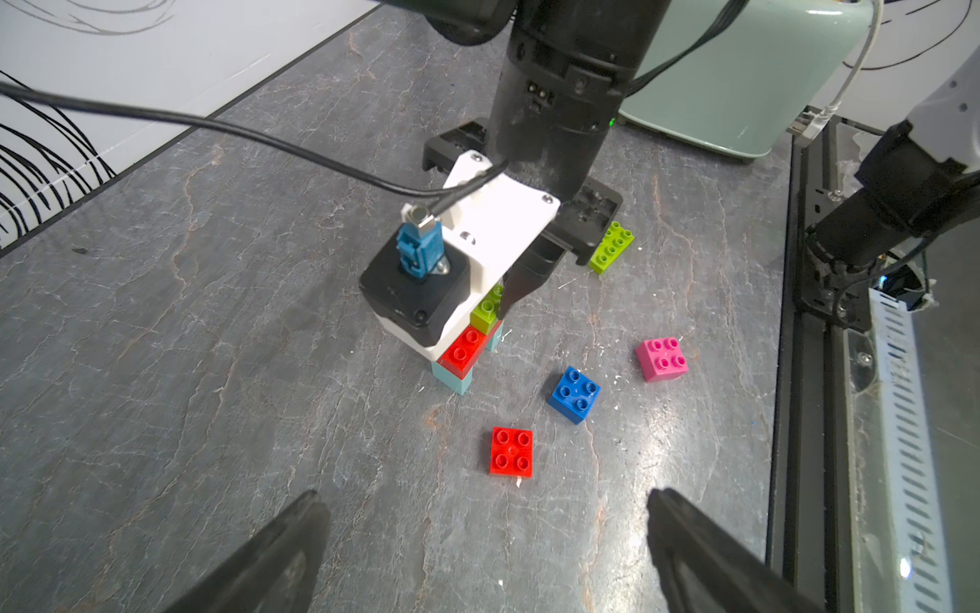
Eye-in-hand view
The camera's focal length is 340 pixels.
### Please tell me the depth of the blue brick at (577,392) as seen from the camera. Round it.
29 cm

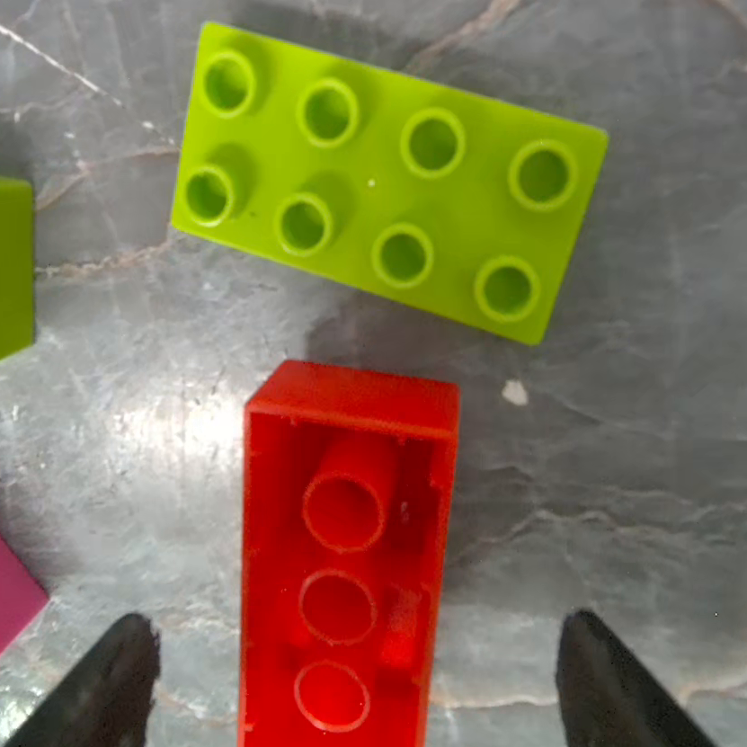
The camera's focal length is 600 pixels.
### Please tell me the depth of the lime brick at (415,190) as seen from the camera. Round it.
9 cm

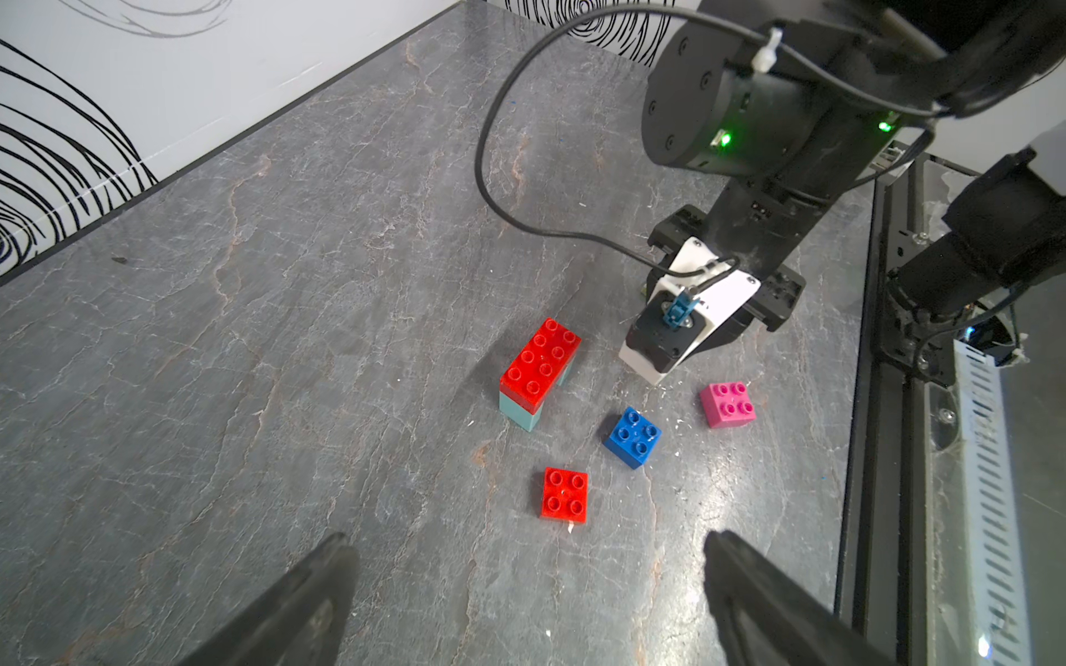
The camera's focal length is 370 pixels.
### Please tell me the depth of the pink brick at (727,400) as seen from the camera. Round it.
32 cm

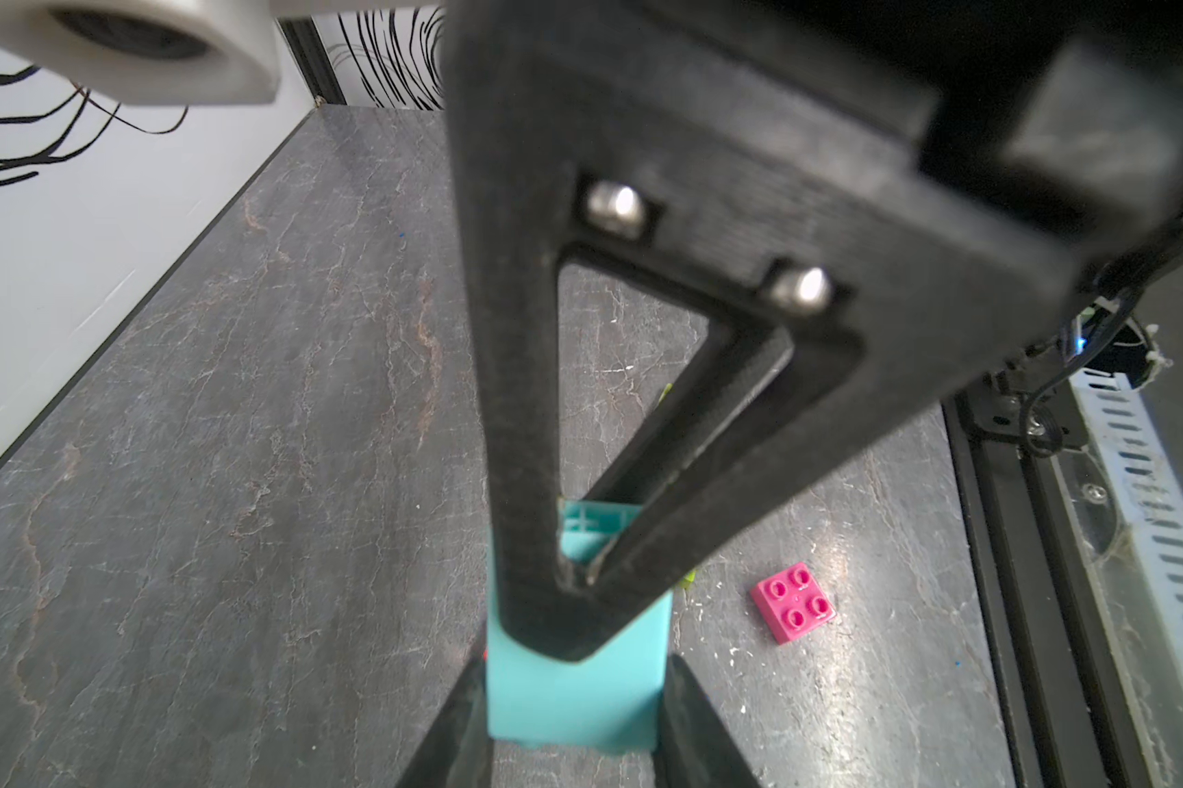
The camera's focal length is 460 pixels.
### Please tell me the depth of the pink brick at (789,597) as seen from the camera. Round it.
26 cm

